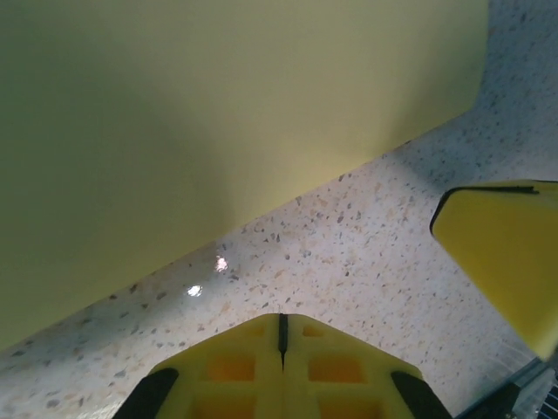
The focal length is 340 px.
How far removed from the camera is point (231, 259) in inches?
4.16

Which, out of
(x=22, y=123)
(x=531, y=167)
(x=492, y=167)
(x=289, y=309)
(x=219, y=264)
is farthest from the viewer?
(x=531, y=167)

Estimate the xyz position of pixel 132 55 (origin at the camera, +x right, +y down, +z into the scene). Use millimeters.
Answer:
(-32, -33, 73)

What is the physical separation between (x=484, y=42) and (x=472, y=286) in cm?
15.2

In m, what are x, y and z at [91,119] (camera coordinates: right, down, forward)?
(-0.040, -0.019, 0.073)

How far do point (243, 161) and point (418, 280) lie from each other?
5.01 inches

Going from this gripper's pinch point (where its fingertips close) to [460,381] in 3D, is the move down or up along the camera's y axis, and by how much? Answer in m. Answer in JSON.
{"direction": "down", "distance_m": 0.107}

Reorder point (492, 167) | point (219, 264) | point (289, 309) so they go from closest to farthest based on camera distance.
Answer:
point (219, 264), point (289, 309), point (492, 167)

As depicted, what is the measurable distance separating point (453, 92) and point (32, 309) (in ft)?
0.537

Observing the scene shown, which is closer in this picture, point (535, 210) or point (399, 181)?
point (535, 210)

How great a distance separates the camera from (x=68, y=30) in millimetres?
66

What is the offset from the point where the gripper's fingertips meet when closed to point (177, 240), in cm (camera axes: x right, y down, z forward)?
(-2.9, -2.6, 0.0)

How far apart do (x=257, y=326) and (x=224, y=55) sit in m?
0.067

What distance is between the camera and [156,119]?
0.263 ft

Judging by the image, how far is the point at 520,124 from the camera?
188 millimetres

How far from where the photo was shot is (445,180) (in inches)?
6.37

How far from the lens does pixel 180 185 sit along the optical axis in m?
0.089

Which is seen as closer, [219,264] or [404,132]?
[219,264]

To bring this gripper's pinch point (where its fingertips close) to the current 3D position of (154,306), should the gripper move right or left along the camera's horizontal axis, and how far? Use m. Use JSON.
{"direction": "left", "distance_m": 0.037}

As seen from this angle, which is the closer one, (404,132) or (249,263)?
(249,263)

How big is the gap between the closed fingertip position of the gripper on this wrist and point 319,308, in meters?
0.048

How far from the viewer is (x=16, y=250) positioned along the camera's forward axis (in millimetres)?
72

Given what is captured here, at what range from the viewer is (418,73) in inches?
5.00

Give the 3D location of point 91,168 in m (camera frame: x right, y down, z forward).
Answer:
(-0.042, -0.009, 0.076)

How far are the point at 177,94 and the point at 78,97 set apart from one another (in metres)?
0.021

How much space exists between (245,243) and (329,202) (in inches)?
1.37

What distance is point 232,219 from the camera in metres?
0.101
